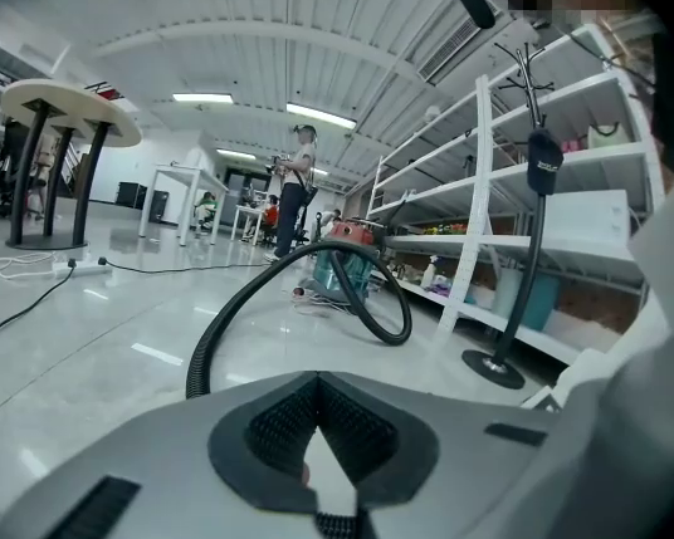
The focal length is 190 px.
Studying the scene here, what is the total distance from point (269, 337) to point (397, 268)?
1.788 meters

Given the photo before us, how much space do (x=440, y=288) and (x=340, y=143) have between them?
4405 millimetres

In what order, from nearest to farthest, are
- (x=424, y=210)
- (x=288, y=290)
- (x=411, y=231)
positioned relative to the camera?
1. (x=288, y=290)
2. (x=424, y=210)
3. (x=411, y=231)

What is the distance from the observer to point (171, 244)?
1.399 metres

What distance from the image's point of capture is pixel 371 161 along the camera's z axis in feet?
15.783

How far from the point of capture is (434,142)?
1983 mm

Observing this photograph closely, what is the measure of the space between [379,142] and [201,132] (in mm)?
4868

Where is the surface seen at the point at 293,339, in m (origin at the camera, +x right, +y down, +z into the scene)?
(-0.122, 0.203, 0.515)

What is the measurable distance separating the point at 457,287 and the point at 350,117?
3.751 m

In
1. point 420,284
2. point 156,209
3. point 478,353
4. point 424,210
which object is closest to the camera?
point 478,353

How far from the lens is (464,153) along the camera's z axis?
1.424 meters

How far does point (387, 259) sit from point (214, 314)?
249.8 cm

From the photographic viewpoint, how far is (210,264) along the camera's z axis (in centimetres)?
110.4

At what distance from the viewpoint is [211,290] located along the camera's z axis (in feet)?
2.185

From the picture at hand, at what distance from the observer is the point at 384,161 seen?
9.232 ft

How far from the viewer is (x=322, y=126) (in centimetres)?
365.1

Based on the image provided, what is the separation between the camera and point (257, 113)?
10.742ft

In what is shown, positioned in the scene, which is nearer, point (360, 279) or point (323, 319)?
point (323, 319)

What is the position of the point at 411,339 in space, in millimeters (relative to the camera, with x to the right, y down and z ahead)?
(334, 307, 791)

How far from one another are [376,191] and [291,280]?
8.224 ft

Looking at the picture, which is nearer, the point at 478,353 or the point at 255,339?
the point at 255,339

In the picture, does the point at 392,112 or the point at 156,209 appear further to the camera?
the point at 156,209

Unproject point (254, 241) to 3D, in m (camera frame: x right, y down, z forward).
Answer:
(-1.804, -0.625, 3.926)
